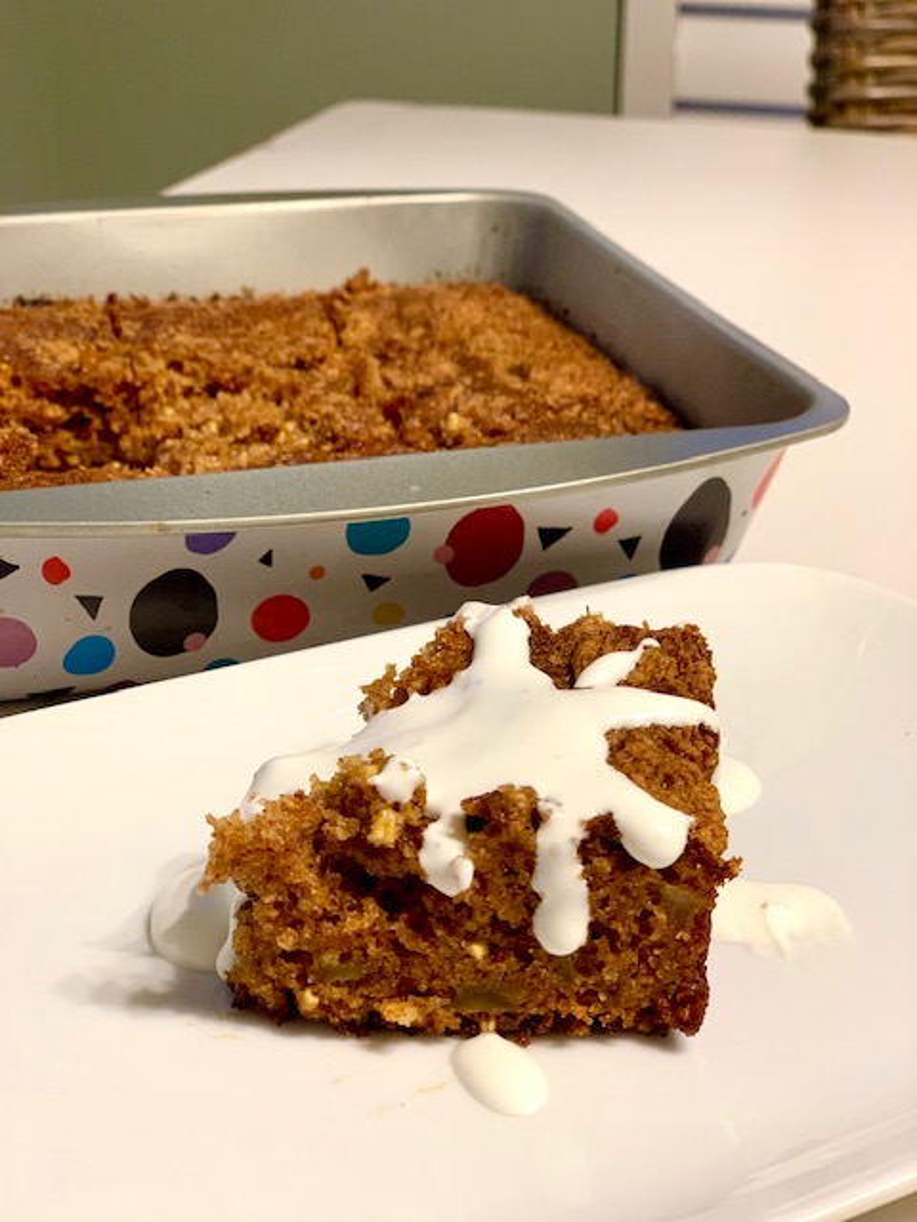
<question>Can you tell if the slice of cake seen at (491,841) is more than 60 cm away from the camera? Reply YES or NO.</question>
<answer>NO</answer>
<question>Which is closest to the camera between pixel (480,976) and pixel (209,611)?</question>
<answer>pixel (480,976)</answer>
<question>How much distance separates the camera from pixel (383,508), in cm?</question>
<answer>32.9 cm</answer>
<question>Distance, the slice of cake seen at (491,841) to pixel (209,611), in cm?</question>
<answer>8.4 cm</answer>
<question>what is distance of pixel (837,766) to the camera
Use cm.</question>
<answer>32.7 cm</answer>
<question>What's the spatial distance between pixel (837,766) and pixel (383,508), in cm?</question>
<answer>8.2 cm</answer>
